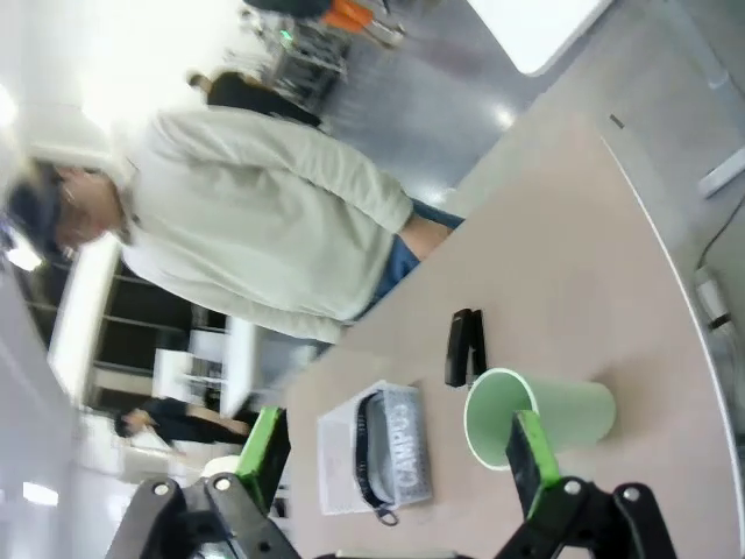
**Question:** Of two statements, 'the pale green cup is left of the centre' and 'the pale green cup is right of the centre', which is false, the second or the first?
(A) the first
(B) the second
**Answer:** A

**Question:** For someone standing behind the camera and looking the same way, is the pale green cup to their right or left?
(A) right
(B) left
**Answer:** A

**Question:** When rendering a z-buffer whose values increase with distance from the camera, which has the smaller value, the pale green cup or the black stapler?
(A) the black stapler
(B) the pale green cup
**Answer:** B

